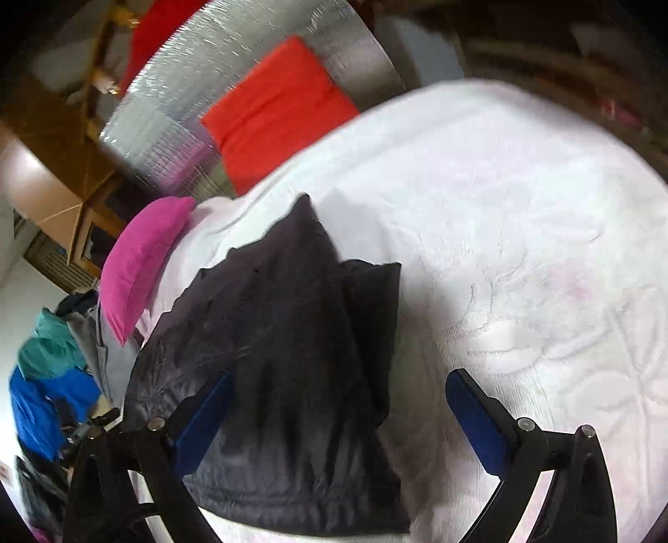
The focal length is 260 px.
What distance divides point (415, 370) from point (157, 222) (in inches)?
23.60

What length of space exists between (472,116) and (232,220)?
0.517 m

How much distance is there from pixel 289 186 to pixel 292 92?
347 mm

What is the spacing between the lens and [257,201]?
1.710ft

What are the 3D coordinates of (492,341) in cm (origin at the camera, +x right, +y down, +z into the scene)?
(10.1, 4.3, 13.7)

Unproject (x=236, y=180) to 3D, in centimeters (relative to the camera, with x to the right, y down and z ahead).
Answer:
(-27.1, -25.7, 65.2)

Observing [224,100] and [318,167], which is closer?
[318,167]

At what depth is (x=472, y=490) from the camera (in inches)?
3.52

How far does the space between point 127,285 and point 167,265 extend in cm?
11.9

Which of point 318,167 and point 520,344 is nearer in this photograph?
point 520,344

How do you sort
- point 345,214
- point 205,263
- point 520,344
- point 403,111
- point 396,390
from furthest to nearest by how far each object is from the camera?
point 205,263, point 403,111, point 345,214, point 396,390, point 520,344

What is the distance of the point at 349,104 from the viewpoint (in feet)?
1.877

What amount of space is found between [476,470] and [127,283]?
2.225 ft

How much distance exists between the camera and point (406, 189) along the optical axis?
260 mm

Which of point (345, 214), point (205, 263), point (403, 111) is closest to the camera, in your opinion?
point (345, 214)

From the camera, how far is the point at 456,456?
109 mm

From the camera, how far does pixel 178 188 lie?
86.5cm

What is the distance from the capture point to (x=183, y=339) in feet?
0.823

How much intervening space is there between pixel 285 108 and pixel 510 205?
615 mm

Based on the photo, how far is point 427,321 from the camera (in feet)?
0.559

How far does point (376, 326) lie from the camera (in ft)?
0.515

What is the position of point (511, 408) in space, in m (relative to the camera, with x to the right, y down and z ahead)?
(0.104, 0.077, 0.107)

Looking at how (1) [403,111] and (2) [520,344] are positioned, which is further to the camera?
(1) [403,111]
